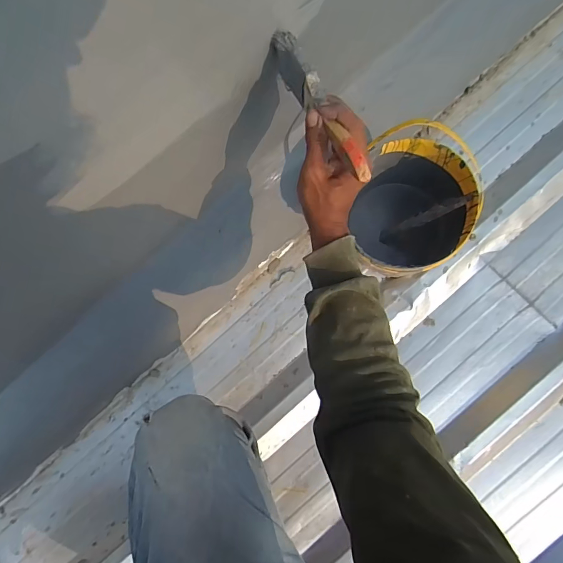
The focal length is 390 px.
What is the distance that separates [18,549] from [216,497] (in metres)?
0.570

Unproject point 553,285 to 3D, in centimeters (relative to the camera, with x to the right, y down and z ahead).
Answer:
(48.4, 0.7, 68.9)

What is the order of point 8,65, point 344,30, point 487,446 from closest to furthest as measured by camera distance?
point 8,65 → point 344,30 → point 487,446

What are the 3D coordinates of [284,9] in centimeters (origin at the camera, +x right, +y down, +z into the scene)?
(0.3, -28.4, 40.3)

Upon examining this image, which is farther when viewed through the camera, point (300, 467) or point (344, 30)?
point (300, 467)

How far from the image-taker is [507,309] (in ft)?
2.272

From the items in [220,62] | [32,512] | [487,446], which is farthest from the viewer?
[32,512]

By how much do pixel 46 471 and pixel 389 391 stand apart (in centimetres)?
70.8

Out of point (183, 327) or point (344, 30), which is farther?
point (183, 327)

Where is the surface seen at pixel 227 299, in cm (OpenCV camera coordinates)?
(-10.3, 3.5, 73.6)

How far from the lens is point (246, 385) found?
721 millimetres

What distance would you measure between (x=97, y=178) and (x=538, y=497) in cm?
83.5

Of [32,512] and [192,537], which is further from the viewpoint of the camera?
[32,512]

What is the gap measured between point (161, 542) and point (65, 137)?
0.419m

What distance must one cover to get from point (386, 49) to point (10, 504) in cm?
104.9

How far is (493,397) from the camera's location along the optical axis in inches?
26.91

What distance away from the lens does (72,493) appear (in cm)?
73.3

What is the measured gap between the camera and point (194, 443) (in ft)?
1.435

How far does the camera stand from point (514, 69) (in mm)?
730

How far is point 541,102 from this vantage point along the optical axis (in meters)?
0.718

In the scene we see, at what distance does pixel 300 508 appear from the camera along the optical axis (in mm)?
696

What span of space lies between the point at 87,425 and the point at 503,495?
761 mm

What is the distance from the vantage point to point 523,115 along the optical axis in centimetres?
71.6
